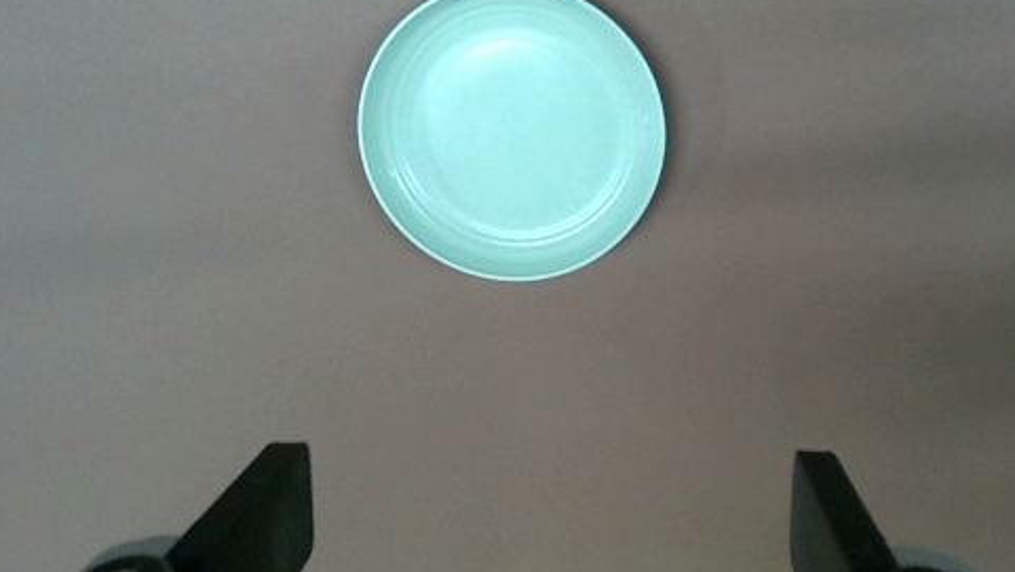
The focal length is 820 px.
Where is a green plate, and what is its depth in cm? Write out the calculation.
Position in the image: (511, 131)
Edge pixels: (376, 198), (646, 63)
Span in the image = √((646 - 376)² + (198 - 63)²) = 302 px
Physical span ≈ 20.0 cm
Depth = focal length · physical span / span in the image = 820 · 20.0 / 302 = 54.3 cm
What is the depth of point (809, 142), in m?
0.552
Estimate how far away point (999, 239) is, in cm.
56.7
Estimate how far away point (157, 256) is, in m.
0.588
